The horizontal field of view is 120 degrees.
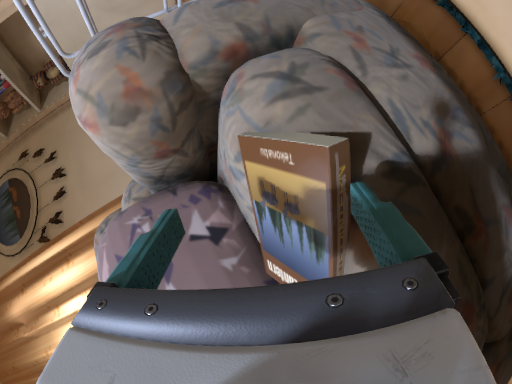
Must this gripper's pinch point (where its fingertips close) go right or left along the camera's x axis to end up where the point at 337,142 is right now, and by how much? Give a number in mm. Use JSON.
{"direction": "right", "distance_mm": 48}

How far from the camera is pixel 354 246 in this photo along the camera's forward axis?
18.5 centimetres

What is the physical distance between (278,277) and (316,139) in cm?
17.9

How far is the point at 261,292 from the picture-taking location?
62 millimetres

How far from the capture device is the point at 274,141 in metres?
0.19

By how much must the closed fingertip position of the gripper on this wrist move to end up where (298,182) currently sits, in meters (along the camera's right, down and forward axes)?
(0.027, -0.018, 0.029)

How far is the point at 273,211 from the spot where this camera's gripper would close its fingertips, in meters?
0.08

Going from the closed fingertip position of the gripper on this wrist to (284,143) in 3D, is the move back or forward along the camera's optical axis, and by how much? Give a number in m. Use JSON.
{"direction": "forward", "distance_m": 0.025}

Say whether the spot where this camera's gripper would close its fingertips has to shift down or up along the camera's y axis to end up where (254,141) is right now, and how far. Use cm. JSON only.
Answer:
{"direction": "up", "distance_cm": 5.5}

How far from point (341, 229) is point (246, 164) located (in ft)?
0.36

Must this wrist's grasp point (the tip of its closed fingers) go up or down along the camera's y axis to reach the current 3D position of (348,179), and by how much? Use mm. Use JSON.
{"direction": "up", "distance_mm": 20}

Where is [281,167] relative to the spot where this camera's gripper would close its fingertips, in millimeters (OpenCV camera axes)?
(16, -31, 40)

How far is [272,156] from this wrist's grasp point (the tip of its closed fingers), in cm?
6.0

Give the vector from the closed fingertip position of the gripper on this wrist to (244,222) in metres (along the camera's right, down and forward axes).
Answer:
(-0.023, 0.037, 0.236)

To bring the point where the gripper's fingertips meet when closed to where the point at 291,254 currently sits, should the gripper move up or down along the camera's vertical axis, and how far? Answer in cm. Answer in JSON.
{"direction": "down", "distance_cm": 4.9}

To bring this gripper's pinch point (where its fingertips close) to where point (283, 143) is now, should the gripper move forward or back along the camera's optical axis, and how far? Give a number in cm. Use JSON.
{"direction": "forward", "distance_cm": 2.6}

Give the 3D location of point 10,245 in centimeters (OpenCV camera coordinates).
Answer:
(-178.6, 38.9, 111.0)

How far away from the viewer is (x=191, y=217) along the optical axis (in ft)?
1.21

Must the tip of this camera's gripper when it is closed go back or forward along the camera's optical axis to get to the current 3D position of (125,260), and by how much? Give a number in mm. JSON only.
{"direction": "back", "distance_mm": 46}

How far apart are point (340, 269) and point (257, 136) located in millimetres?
134
